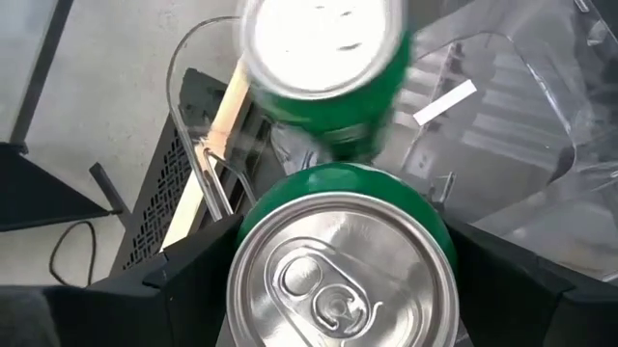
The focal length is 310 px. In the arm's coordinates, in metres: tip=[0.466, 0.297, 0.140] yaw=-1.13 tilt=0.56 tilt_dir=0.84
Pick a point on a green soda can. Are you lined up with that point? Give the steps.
Green soda can: pixel (338, 280)
Going straight down, the gripper lands at: (341, 230)
Offset right in the picture ≈ 0.005 m
Offset up in the picture ≈ -0.011 m
Picture right, in the arm's axes = (cos(yaw), sin(yaw)) = (cos(-1.13), sin(-1.13)) = (0.427, -0.904)
Picture up, in the arm's axes = (-sin(yaw), cos(yaw)) = (0.904, 0.427)
Move = offset right · picture right + offset up · picture up = 0.005 · (0.427, -0.904) + (-0.011) · (0.904, 0.427) = (-0.008, -0.009) m
New position = tip + move = (0.466, 0.297) + (-0.008, -0.009) = (0.458, 0.288) m
Length of the move = √((-0.008)² + (-0.009)²) = 0.012 m
Lined up (within 0.02 m)? 0.012 < 0.02, so yes
